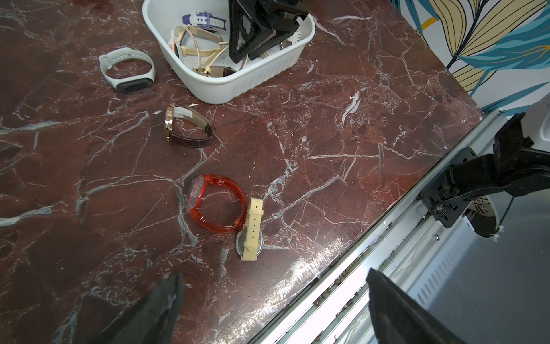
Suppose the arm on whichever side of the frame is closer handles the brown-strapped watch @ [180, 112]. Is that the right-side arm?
No.
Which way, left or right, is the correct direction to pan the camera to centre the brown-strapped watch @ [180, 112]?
Left.
